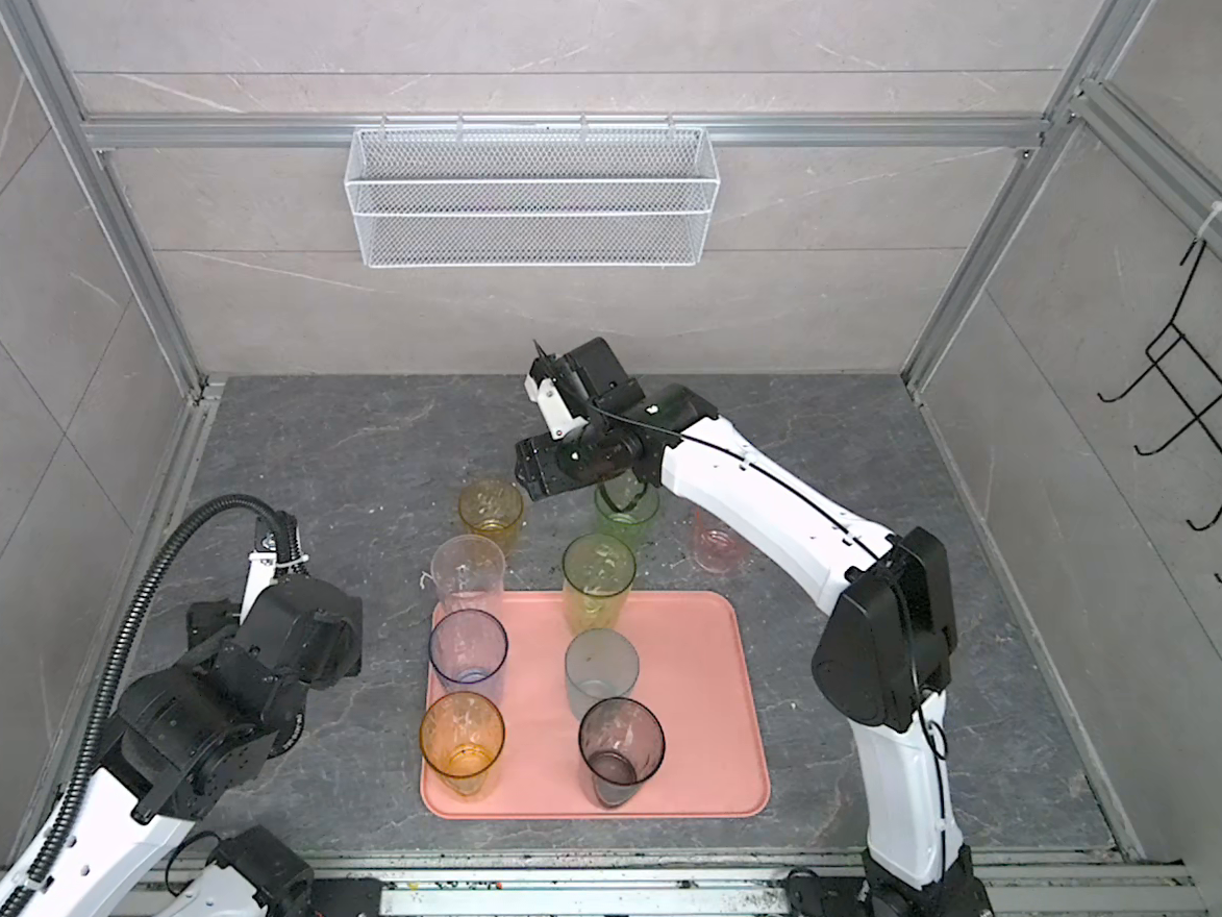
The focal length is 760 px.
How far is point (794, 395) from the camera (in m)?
1.217
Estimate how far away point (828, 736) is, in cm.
87.2
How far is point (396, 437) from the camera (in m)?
1.157
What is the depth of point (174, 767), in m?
0.441
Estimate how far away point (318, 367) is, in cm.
126.1
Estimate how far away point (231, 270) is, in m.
1.112
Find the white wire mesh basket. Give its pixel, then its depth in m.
(421, 208), 0.904 m
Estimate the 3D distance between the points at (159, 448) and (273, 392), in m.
0.198
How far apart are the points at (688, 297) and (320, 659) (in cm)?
83.9
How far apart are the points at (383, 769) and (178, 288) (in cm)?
76.5
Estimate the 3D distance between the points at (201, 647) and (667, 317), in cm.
82.6
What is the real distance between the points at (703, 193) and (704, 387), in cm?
38.3
